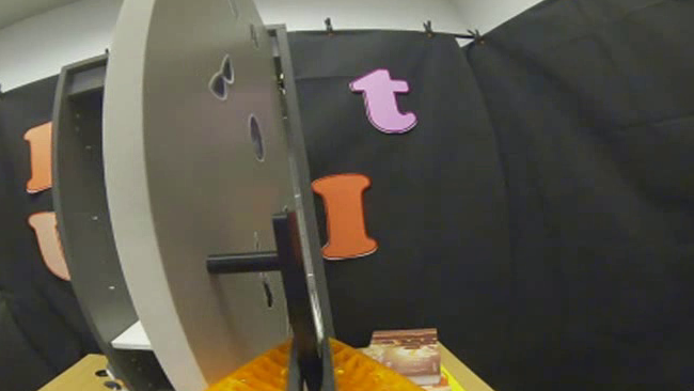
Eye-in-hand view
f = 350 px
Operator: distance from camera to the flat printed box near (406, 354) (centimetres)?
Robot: Around 67.2 centimetres.
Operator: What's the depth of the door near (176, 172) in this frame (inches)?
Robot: The depth is 4.0 inches.
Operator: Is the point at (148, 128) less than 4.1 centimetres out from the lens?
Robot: no
